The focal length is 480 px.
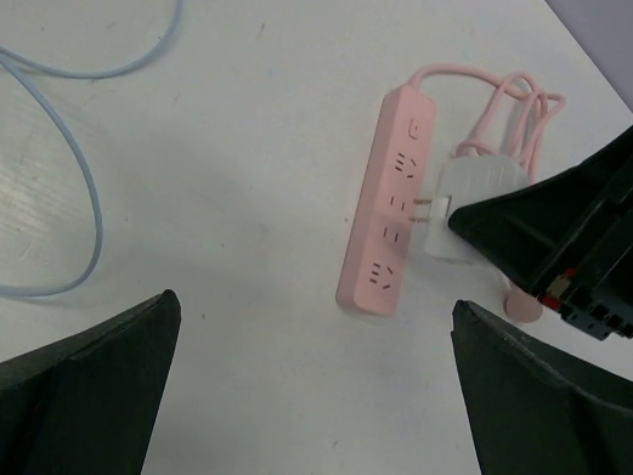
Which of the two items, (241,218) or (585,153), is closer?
(241,218)

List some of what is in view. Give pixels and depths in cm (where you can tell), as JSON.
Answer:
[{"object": "thin pale blue wire", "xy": [80, 164]}, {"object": "block", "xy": [469, 187], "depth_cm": 28.0}]

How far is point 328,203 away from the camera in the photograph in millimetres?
390

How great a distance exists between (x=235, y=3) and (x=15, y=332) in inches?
10.60

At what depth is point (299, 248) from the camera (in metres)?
0.371

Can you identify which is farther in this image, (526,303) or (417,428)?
(526,303)

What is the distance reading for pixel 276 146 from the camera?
0.369m

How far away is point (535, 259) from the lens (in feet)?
0.748

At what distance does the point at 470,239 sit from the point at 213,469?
0.743 feet

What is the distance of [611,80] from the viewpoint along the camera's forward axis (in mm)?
690

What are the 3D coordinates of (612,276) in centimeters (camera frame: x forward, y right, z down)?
(19.2, 12.4, 1.6)

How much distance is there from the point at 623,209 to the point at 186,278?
254 mm

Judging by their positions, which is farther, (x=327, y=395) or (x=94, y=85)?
(x=327, y=395)

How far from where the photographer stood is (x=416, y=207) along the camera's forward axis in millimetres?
411

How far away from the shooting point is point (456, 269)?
0.466 m

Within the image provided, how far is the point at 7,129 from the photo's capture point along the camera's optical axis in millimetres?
275

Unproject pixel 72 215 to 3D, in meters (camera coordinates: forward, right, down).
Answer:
(0.288, -0.146, -0.013)

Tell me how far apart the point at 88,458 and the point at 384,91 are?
0.399m
